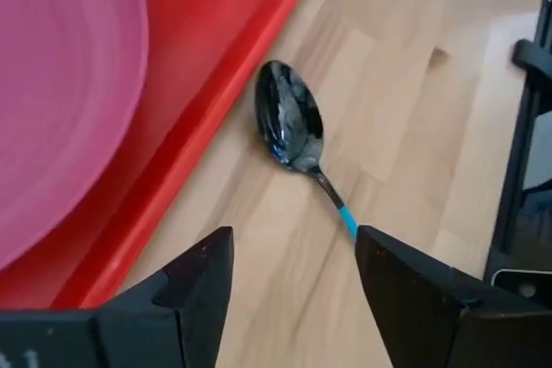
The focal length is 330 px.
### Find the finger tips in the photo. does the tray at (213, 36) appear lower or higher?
Higher.

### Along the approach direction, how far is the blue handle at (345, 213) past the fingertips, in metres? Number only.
0.080

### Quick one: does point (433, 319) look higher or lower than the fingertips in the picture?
Lower.

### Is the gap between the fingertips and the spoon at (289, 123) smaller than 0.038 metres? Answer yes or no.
No.

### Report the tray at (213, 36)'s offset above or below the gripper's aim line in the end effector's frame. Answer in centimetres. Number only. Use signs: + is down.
-7.3

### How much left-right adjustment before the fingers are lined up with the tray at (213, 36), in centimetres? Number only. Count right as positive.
-4.1

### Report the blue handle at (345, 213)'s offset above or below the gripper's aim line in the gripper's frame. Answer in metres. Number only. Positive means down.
0.025

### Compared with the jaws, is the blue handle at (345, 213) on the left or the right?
right

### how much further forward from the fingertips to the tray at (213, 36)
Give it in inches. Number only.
4.7

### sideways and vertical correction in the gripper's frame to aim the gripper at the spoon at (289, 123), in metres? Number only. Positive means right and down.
(0.003, -0.026)

